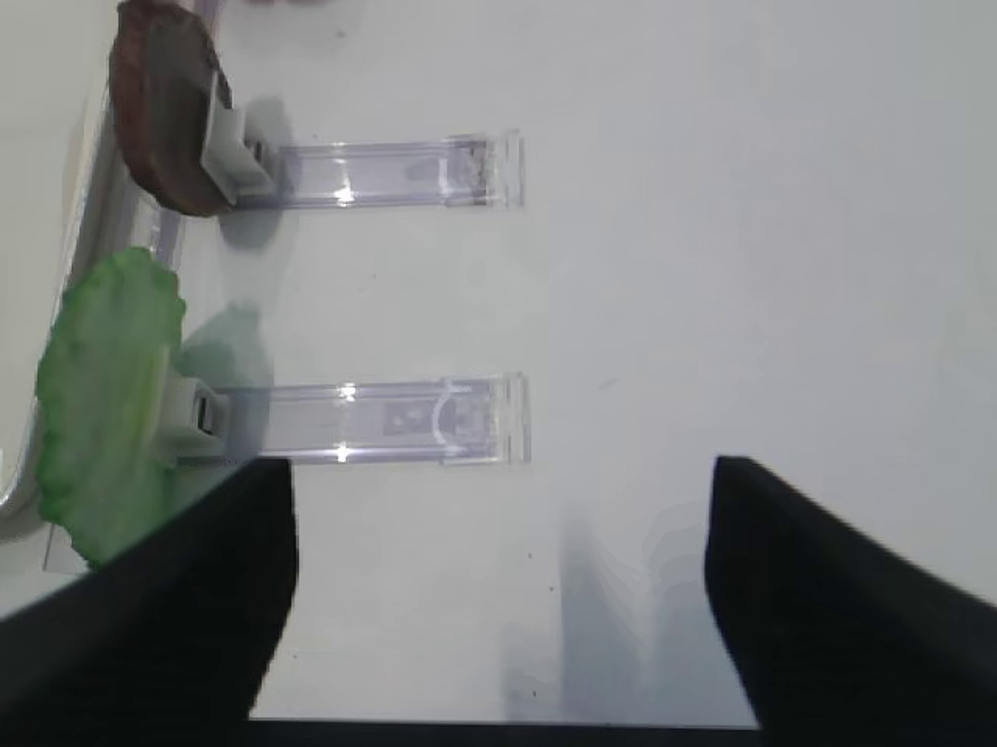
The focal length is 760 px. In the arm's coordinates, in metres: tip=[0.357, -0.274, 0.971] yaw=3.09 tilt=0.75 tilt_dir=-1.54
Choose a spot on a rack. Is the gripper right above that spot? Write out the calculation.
Rack: pixel (391, 419)
Spot straight below the gripper: (533, 589)
Gap right in the image ≈ -0.061 m
Gap up in the image ≈ 0.071 m
Image right, in the arm's axes = (cos(yaw), sin(yaw)) = (cos(3.09), sin(3.09)) = (-0.999, 0.052)
Image up, in the arm's axes = (-sin(yaw), cos(yaw)) = (-0.052, -0.999)
Move = gap right × image right + gap up × image up = -0.061 × (-0.999, 0.052) + 0.071 × (-0.052, -0.999) = (0.057, -0.074) m
Goal = tip + move = (0.357, -0.274) + (0.057, -0.074) = (0.414, -0.348) m
Length of the move = √(0.057² + (-0.074)²) = 0.093 m
Lined up (within 0.02 m)? 0.093 ≥ 0.02, so no
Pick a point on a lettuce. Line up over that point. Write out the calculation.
Lettuce: pixel (106, 397)
Spot straight below the gripper: (533, 589)
Gap right in the image ≈ -0.140 m
Gap up in the image ≈ 0.057 m
Image right, in the arm's axes = (cos(yaw), sin(yaw)) = (cos(3.09), sin(3.09)) = (-0.999, 0.052)
Image up, in the arm's axes = (-sin(yaw), cos(yaw)) = (-0.052, -0.999)
Move = gap right × image right + gap up × image up = -0.140 × (-0.999, 0.052) + 0.057 × (-0.052, -0.999) = (0.137, -0.064) m
Goal = tip + move = (0.357, -0.274) + (0.137, -0.064) = (0.494, -0.338) m
Length of the move = √(0.137² + (-0.064)²) = 0.151 m
Lined up already (within 0.02 m)? 0.151 ≥ 0.02, so no
